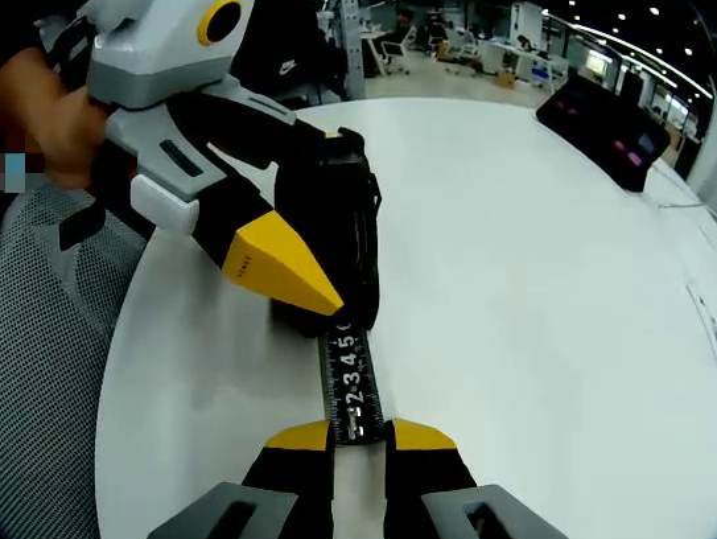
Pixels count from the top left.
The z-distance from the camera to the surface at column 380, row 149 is 28.9 centimeters.
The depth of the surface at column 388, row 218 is 21.5 centimeters.
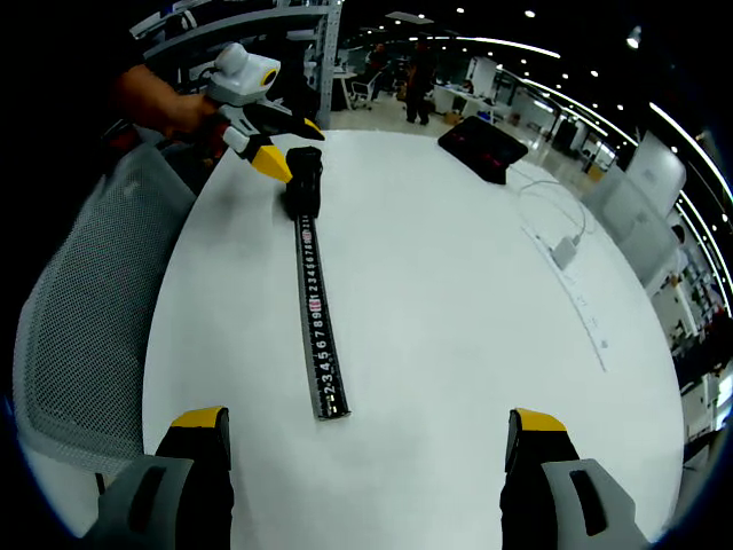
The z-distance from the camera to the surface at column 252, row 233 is 28.6 centimeters.
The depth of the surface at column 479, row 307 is 25.9 centimeters.
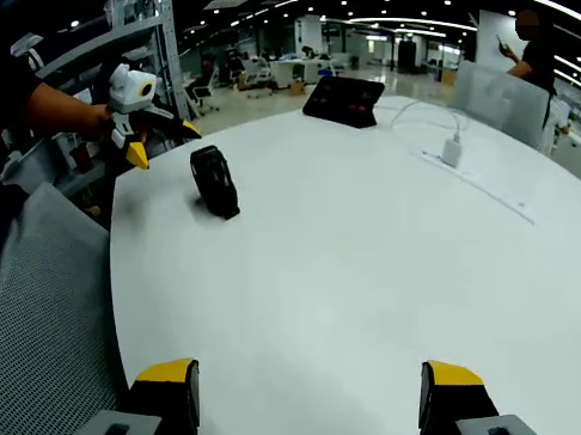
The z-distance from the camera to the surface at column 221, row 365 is 18.6 centimeters.
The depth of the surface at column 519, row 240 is 25.3 centimeters.
